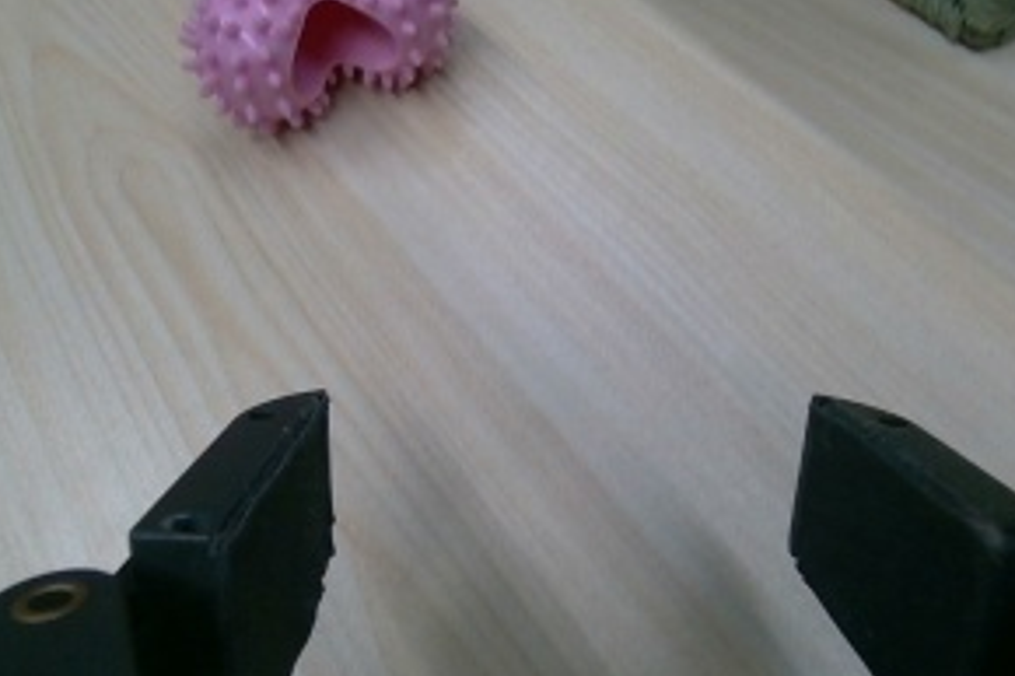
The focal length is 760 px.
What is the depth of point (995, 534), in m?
0.064
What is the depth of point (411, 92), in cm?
17.5
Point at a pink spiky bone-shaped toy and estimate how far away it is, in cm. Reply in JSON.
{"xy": [295, 26], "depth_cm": 15.1}
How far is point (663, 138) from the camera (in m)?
0.163
